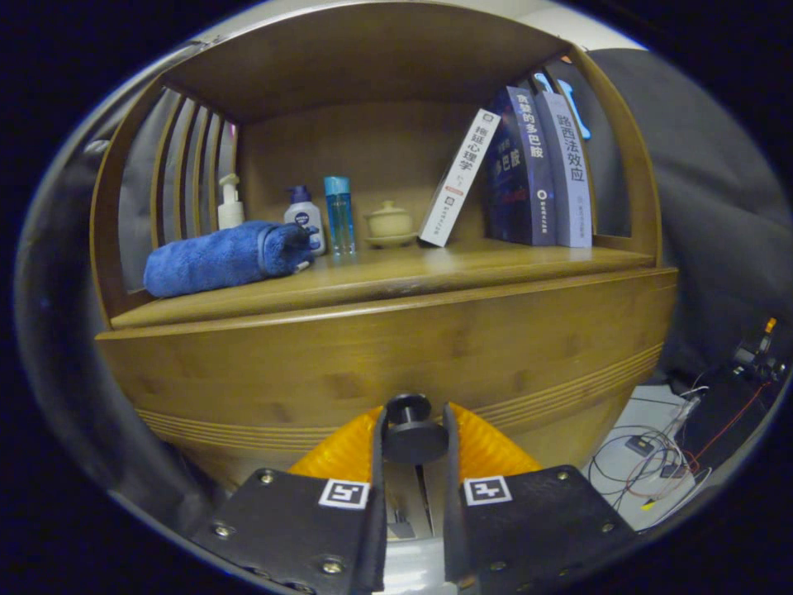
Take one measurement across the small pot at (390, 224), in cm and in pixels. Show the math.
Real size: about 6.5 cm
Edges: (366, 221), (410, 216)
Size in the image = sqrt((410 - 366)^2 + (221 - 216)^2) = 44 px
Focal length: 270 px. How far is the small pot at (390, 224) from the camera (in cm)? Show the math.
Distance from the camera = focal length * real size / size in the image = 270 * 6.5 / 44 = 39.9 cm
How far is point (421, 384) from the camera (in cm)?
16.2
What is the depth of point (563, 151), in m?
0.225
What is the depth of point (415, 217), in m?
0.471
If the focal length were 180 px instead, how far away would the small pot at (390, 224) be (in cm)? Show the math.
Distance from the camera = focal length * real size / size in the image = 180 * 6.5 / 44 = 26.6 cm
